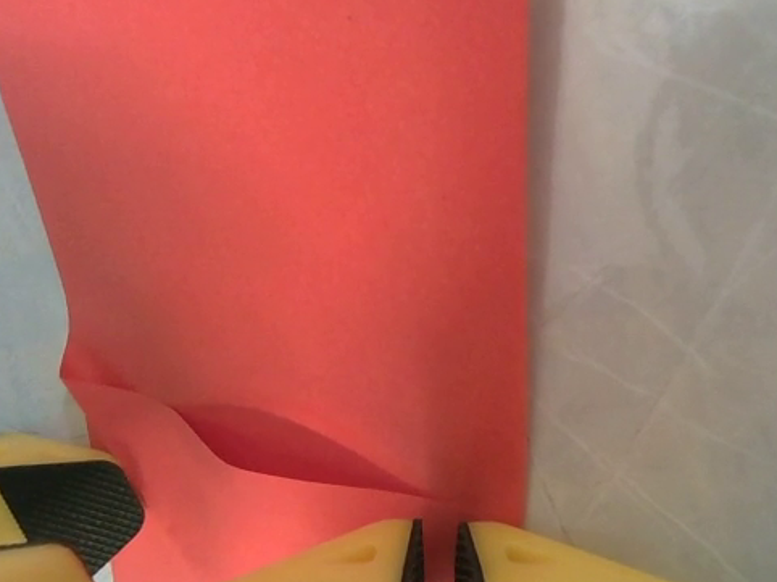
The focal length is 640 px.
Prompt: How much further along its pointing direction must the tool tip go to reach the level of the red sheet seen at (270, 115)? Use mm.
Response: about 22 millimetres

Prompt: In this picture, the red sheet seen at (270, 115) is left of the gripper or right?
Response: left

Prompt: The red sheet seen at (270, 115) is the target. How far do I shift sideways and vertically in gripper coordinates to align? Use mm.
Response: left: 24 millimetres, up: 58 millimetres

